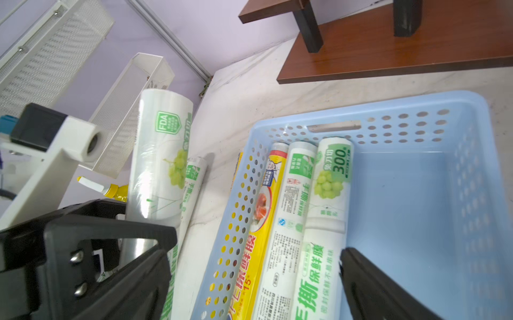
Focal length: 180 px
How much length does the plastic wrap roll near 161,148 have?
0.110m
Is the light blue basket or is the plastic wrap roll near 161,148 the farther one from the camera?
the light blue basket
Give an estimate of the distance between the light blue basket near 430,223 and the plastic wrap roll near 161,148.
0.284m
